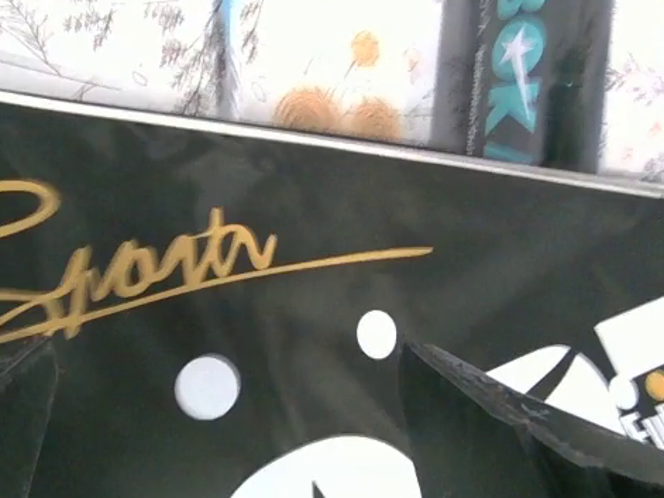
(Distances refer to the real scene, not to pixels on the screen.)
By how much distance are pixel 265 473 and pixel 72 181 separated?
10.6 centimetres

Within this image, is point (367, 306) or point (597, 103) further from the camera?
point (597, 103)

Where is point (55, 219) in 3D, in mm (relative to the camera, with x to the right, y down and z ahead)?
(-85, -9, 177)

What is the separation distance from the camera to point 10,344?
16.7cm

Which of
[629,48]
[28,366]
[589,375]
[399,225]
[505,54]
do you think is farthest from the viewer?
[629,48]

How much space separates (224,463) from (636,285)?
20.0cm

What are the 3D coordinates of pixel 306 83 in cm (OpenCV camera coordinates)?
(-1.3, -7.8, 29.3)

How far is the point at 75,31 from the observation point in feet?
0.74

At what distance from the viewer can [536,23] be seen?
321 mm

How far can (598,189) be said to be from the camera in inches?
11.34

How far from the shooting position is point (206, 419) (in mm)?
173

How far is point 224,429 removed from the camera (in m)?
0.17

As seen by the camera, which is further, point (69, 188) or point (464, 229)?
point (464, 229)

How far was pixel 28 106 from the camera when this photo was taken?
0.19 meters

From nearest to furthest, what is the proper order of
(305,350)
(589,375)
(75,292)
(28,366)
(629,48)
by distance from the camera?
(28,366), (75,292), (305,350), (589,375), (629,48)

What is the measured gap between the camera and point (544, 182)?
0.893 feet

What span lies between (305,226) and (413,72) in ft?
0.53

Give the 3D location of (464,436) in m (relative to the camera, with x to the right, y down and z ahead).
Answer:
(0.023, 0.034, 0.112)

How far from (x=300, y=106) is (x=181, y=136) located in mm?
108

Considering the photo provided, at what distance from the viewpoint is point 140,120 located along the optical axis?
20.0 cm

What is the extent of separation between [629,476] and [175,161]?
15.5cm

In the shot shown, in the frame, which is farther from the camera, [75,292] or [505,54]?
[505,54]

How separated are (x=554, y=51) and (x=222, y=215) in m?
0.21
